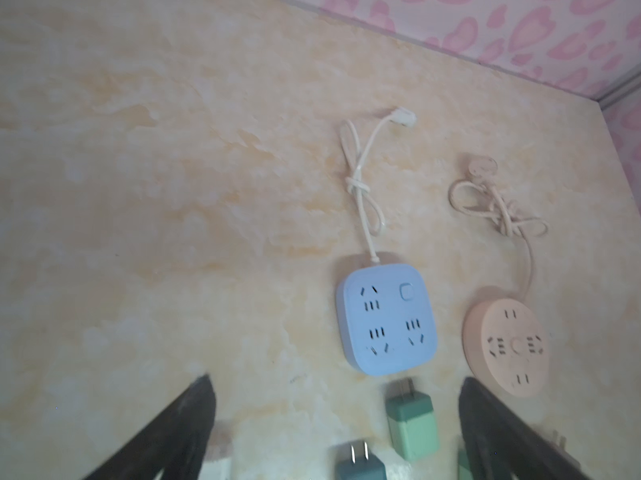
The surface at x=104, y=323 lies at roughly 23.5 centimetres from the camera.
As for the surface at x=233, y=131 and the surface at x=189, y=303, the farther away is the surface at x=233, y=131.
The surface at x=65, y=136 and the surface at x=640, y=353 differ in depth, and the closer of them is the surface at x=65, y=136.
